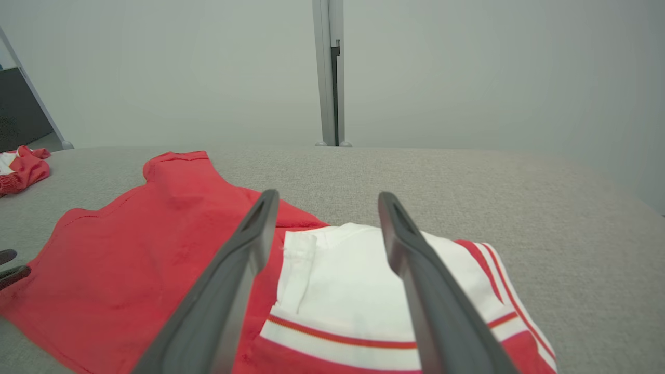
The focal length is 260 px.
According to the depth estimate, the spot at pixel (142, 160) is 41.2 centimetres from the camera.
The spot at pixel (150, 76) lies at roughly 71.1 centimetres from the camera.
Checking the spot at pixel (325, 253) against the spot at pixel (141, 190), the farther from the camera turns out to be the spot at pixel (141, 190).
